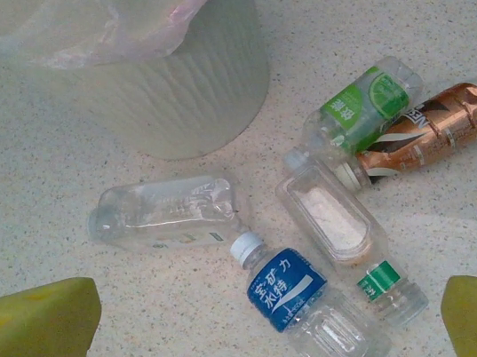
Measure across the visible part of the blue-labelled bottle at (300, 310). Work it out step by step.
Actual size ≈ 5.8 cm
Edges: (281, 332), (327, 282)
Size in pixels = √((327 - 281)² + (332 - 282)²) = 68 px
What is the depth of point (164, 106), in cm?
30.8
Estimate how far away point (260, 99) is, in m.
0.425
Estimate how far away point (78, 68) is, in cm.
22.8
